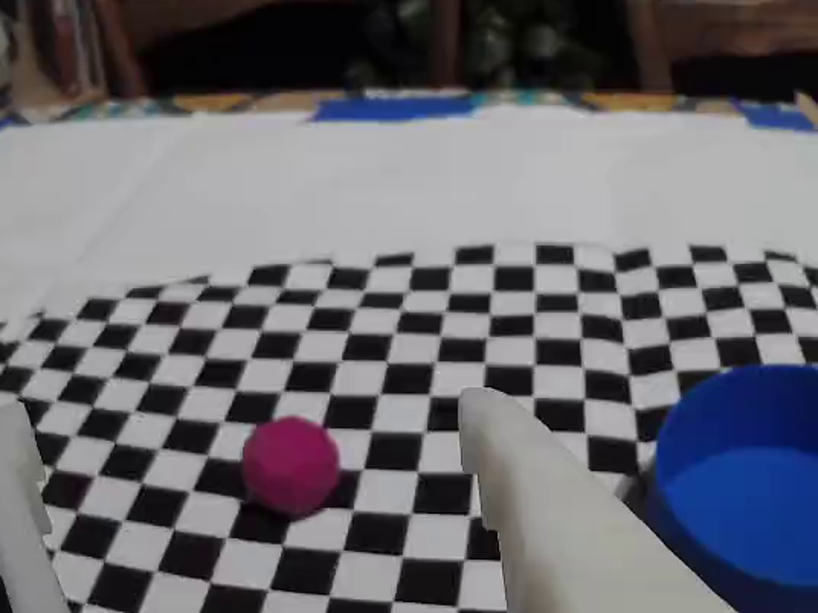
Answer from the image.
camera-to-pink ball at pixel <290, 458> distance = 263 millimetres
the pink ball at pixel <290, 458> est. width = 32 millimetres
